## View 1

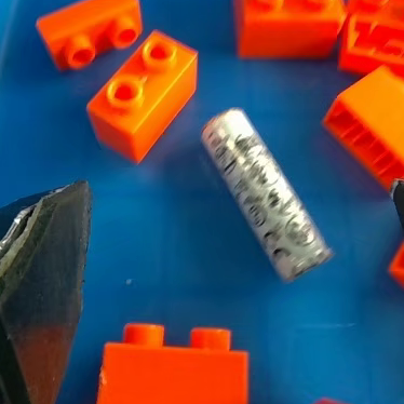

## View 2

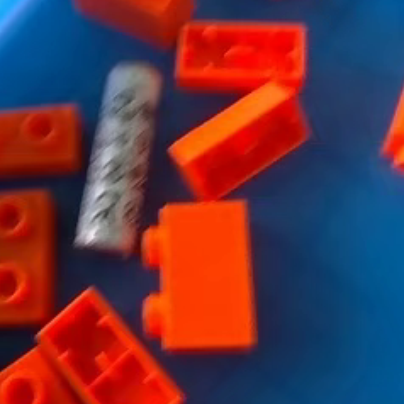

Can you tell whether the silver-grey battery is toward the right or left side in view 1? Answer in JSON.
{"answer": "right"}
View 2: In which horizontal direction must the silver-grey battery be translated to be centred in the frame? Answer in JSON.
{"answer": "right"}
